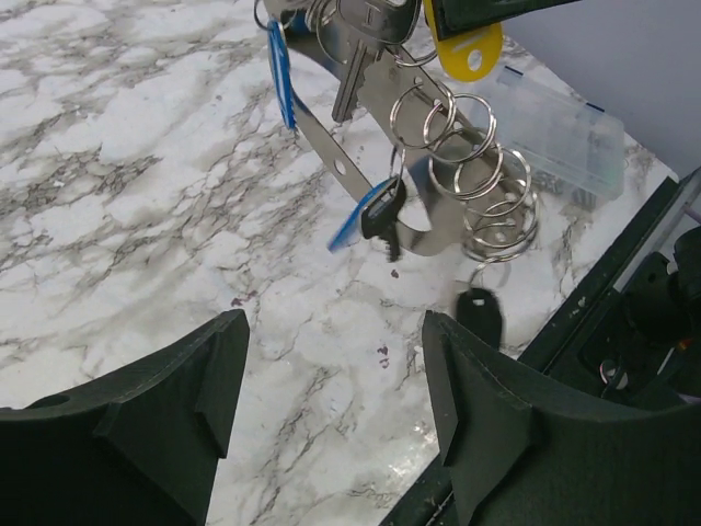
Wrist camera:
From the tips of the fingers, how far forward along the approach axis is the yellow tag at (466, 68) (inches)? 2.1in
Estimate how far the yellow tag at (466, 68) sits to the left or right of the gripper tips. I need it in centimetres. right: 4.2cm
